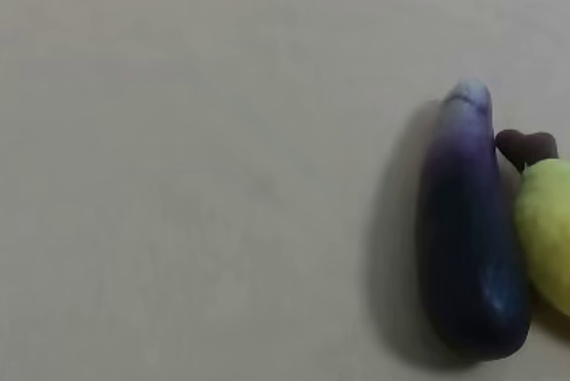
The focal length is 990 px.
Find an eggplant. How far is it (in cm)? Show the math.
Pixel: (473, 282)
Endpoints: (416, 233), (511, 214)
Apparent size = sqrt((511 - 416)^2 + (233 - 214)^2) = 97 px
Physical size ≈ 4.0 cm
Depth = focal length * physical size / apparent size = 990 * 4.0 / 97 = 40.8 cm
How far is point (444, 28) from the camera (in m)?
0.530
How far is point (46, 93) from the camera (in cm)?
50.0
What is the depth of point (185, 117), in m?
0.492
